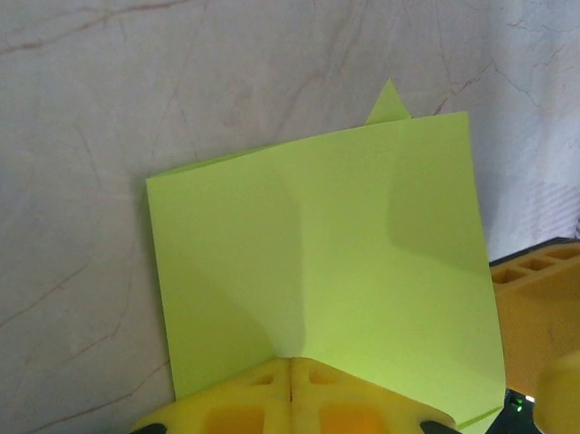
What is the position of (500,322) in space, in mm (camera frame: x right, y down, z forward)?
(64, 32, 120)

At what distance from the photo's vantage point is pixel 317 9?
2.97 inches

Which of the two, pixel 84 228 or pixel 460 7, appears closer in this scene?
pixel 84 228

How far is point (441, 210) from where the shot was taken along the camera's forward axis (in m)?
0.110

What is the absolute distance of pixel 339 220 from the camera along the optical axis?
9.0 cm

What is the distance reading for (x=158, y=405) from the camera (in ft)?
0.224

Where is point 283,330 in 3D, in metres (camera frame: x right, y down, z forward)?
(-0.001, 0.024, 0.085)

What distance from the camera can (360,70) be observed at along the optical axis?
0.295ft

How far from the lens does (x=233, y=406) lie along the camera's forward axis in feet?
0.226

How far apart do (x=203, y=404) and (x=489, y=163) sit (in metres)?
0.158

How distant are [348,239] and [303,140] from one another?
0.087ft

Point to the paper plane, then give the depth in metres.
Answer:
[323, 258], 0.089 metres

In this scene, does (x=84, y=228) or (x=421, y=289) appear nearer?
(x=84, y=228)

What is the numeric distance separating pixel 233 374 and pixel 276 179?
1.54 inches

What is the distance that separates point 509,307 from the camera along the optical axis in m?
0.120

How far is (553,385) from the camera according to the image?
0.079m

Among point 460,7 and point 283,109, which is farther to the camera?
point 460,7

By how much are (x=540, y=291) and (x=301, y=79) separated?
0.324 feet
